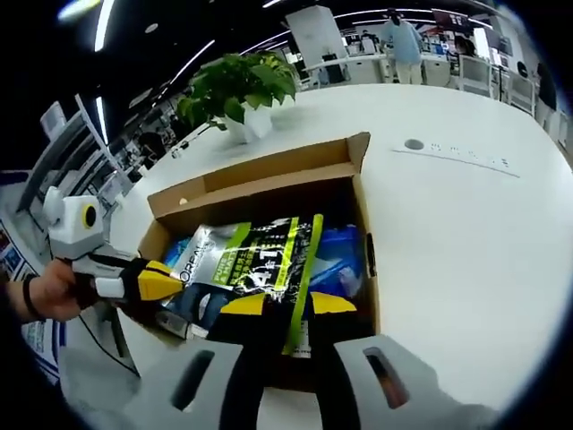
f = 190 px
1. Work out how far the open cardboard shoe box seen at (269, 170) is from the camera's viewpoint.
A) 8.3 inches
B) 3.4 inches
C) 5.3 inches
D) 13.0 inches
D
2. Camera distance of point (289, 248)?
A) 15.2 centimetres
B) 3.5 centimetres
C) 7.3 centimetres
A
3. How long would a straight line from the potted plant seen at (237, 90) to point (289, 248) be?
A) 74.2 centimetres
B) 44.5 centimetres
B
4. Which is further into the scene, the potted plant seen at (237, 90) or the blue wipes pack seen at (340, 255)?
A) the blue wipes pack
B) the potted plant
B
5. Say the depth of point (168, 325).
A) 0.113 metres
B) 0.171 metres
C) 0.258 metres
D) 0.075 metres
B
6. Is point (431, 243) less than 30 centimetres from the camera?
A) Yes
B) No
A
